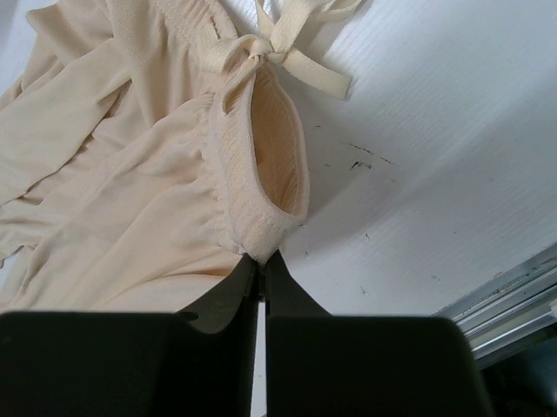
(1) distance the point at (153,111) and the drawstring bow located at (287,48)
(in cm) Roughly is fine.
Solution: approx. 11 centimetres
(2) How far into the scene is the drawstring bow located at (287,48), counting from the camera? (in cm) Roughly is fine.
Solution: approx. 21 centimetres
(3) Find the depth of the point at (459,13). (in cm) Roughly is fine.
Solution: approx. 19 centimetres
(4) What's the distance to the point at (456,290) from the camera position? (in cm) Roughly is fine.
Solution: approx. 25 centimetres
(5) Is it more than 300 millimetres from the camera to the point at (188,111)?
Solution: no
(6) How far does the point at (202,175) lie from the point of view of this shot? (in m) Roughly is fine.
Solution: approx. 0.26 metres
